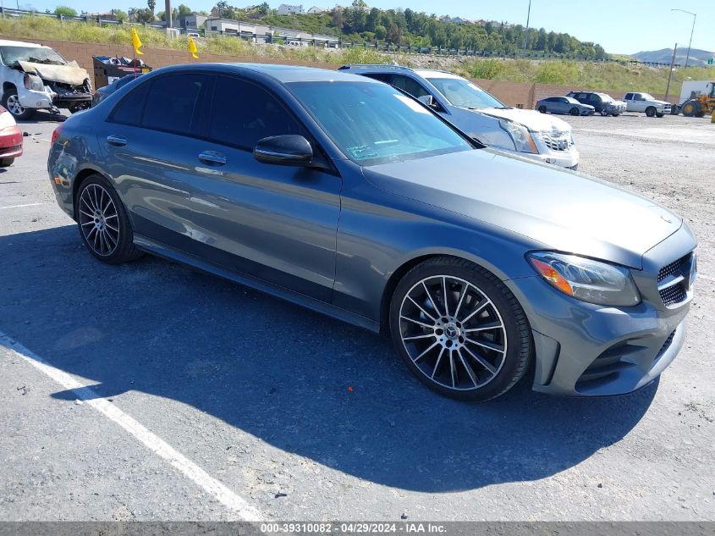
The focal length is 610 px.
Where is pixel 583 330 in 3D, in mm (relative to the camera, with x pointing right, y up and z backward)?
(1089, -302, -2957)

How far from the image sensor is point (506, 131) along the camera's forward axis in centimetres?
919

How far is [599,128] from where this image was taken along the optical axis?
2781cm

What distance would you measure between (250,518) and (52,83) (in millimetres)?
17040

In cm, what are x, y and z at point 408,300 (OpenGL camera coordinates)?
(29, -18, -347)

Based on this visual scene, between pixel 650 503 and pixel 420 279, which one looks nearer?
pixel 650 503

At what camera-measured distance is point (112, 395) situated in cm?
336

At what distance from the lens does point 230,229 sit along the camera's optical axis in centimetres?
420

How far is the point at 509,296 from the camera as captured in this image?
3.10 meters

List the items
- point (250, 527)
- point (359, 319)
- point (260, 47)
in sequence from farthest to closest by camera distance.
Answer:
point (260, 47), point (359, 319), point (250, 527)

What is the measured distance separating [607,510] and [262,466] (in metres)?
1.53

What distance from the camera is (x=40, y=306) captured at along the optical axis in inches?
177

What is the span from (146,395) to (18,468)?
2.47 feet

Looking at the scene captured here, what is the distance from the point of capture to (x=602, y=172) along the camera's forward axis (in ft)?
40.8

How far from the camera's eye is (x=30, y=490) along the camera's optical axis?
2604 millimetres

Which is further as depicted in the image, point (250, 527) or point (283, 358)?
point (283, 358)

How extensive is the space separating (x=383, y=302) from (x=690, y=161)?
1467cm

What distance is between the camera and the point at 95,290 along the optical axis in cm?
480

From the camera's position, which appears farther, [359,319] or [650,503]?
[359,319]

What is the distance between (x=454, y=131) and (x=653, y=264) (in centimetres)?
215

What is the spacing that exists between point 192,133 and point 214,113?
0.76 ft

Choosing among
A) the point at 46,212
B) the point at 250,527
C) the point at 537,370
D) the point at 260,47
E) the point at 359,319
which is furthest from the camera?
the point at 260,47

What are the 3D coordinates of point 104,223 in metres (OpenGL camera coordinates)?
(-2.13, 0.38, -5.17)
